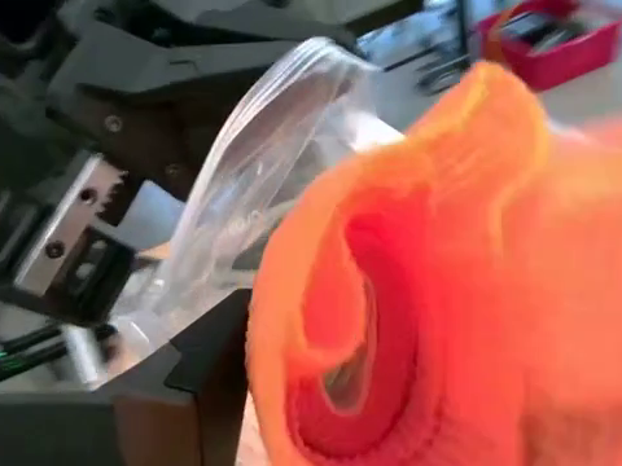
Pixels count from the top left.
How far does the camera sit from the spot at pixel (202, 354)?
0.069 metres.

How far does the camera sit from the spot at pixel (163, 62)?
0.110 metres.

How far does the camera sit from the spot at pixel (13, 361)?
0.725 metres.

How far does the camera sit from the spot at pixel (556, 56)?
2.094 metres.

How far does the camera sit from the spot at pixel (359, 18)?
0.830 metres.

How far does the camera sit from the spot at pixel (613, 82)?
2.052 metres.

